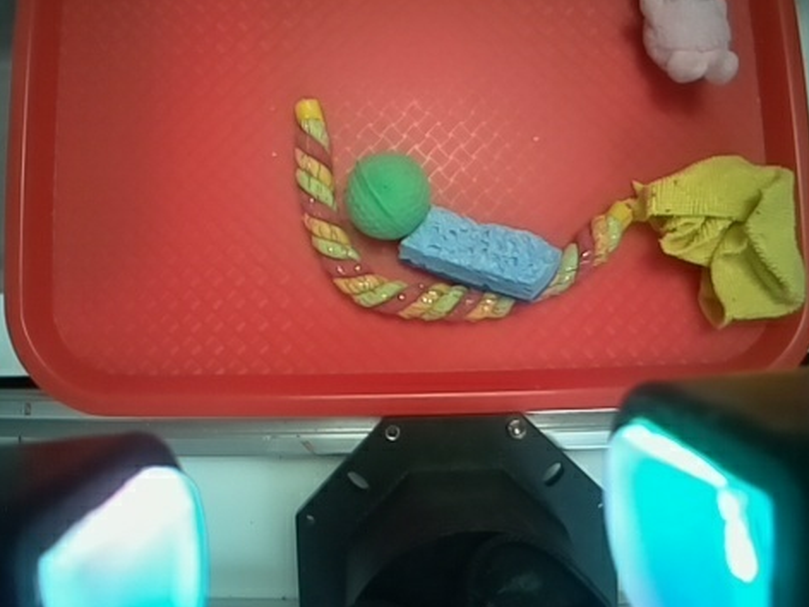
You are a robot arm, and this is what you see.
what is distance between the small matte teal-green ball at [388, 196] and the red plastic tray at [165, 2]
In cm, please. Reply in plain English. The 3D distance between the small matte teal-green ball and the red plastic tray comes to 16 centimetres.
Can you estimate how long the blue rectangular sponge is? In cm, please. Reply in plain English. The actual length of the blue rectangular sponge is close to 7 centimetres.
how wide the small matte teal-green ball is? In cm, please. Reply in plain English. To grasp the small matte teal-green ball, the gripper must open about 4 centimetres.
What's the camera's distance to the small matte teal-green ball? In cm, please. Reply in plain English. From the viewpoint of this photo, the small matte teal-green ball is 26 centimetres away.
Is the blue rectangular sponge more than 4 centimetres in width? No.
